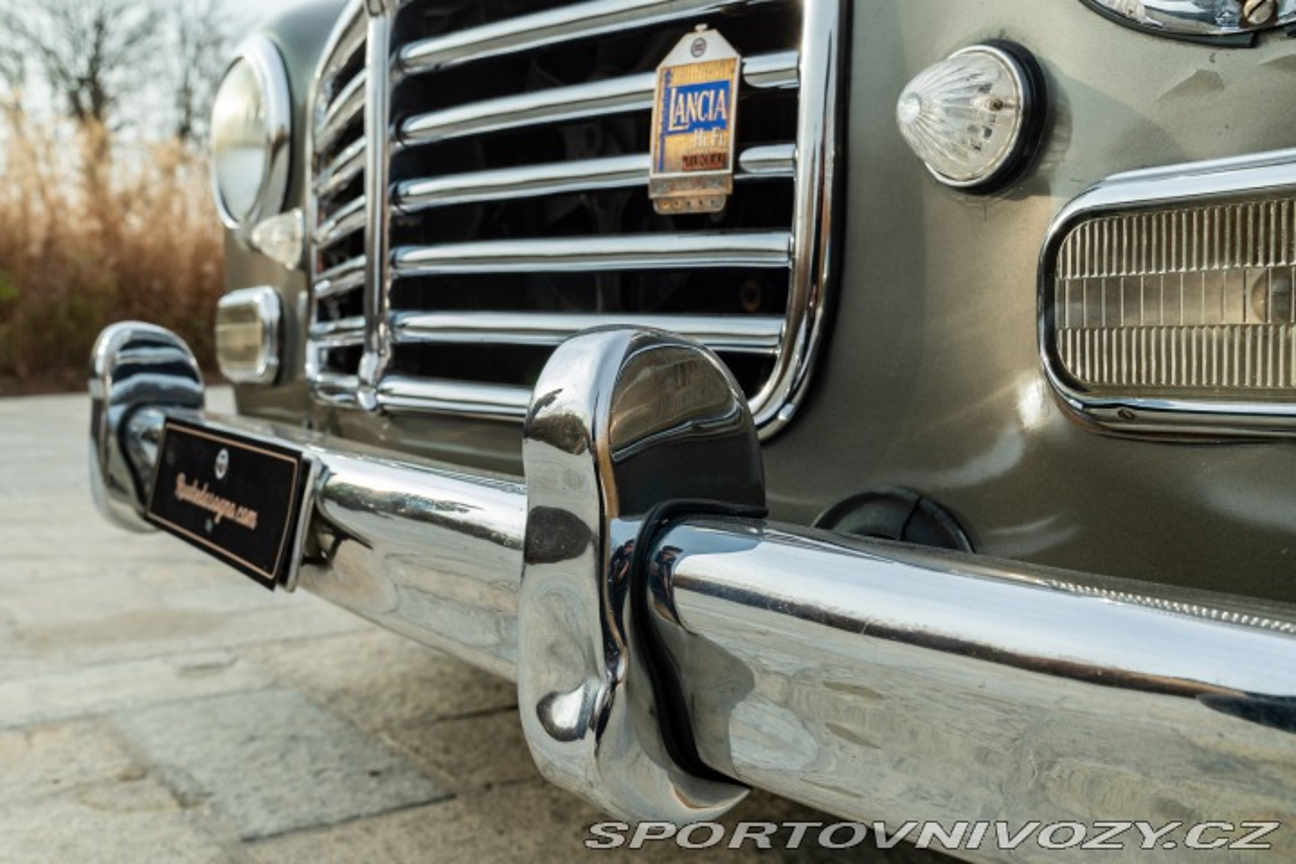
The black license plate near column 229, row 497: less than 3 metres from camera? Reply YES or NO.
YES
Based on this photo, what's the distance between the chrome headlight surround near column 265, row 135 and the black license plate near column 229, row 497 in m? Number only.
0.48
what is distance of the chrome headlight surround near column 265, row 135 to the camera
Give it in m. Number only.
2.23
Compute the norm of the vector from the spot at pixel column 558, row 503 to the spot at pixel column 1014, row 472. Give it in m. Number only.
0.33
